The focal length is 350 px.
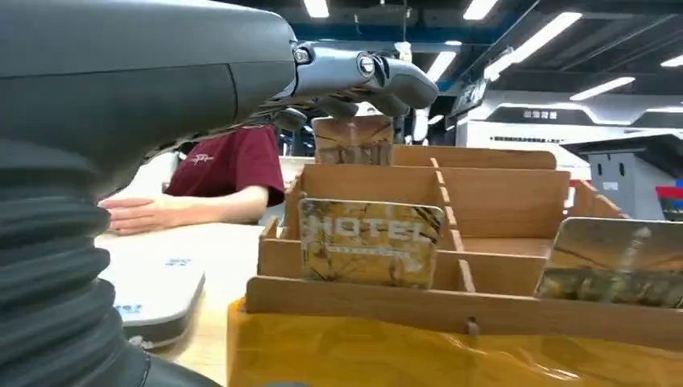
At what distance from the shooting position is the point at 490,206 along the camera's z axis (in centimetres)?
25.3

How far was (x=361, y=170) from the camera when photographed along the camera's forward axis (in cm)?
25.0

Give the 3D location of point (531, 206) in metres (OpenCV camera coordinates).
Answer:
(0.134, 0.008, 0.251)

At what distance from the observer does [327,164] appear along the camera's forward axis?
0.828ft

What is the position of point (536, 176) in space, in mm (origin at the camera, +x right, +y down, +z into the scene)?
(135, -14, 244)

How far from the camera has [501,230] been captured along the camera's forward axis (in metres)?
0.258

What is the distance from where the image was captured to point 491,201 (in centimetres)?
25.2

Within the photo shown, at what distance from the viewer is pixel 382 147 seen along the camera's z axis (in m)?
0.245

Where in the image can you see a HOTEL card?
(370, 242)

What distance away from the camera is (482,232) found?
259 millimetres

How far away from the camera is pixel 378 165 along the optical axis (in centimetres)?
24.8
